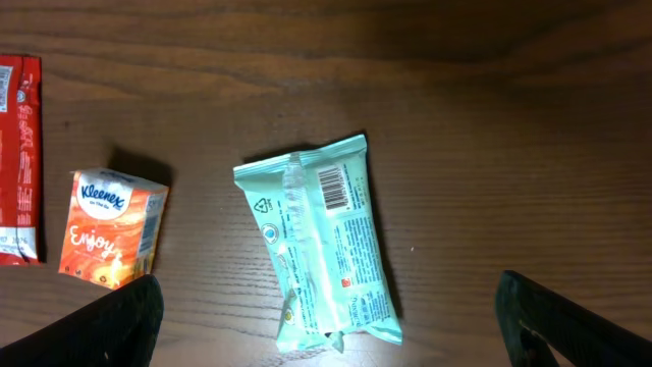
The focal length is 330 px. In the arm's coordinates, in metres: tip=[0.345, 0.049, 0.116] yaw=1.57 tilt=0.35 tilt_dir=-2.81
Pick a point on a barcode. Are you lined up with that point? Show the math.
Barcode: pixel (331, 179)
Where the gripper would land: (344, 224)
Error right in the image ≈ -0.009 m
Error up in the image ≈ 0.027 m
Image right, in the arm's axes = (cos(yaw), sin(yaw)) = (cos(1.57), sin(1.57)) = (0.001, 1.000)
Image up, in the arm's axes = (-sin(yaw), cos(yaw)) = (-1.000, 0.001)
Move = error right · image right + error up · image up = -0.009 · (0.001, 1.000) + 0.027 · (-1.000, 0.001) = (-0.027, -0.009) m
New position = tip + move = (0.345, 0.049) + (-0.027, -0.009) = (0.318, 0.040) m
Distance to move = √((-0.027)² + (-0.009)²) = 0.028 m
Lined up (within 0.02 m)? 0.028 ≥ 0.02, so no
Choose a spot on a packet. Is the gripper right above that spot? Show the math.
Packet: pixel (304, 188)
Where the gripper would land: (344, 224)
Error right in the image ≈ -0.025 m
Error up in the image ≈ 0.022 m
Image right, in the arm's axes = (cos(yaw), sin(yaw)) = (cos(1.57), sin(1.57)) = (0.001, 1.000)
Image up, in the arm's axes = (-sin(yaw), cos(yaw)) = (-1.000, 0.001)
Move = error right · image right + error up · image up = -0.025 · (0.001, 1.000) + 0.022 · (-1.000, 0.001) = (-0.022, -0.025) m
New position = tip + move = (0.345, 0.049) + (-0.022, -0.025) = (0.323, 0.024) m
Distance to move = √((-0.022)² + (-0.025)²) = 0.033 m
Lined up (within 0.02 m)? 0.033 ≥ 0.02, so no
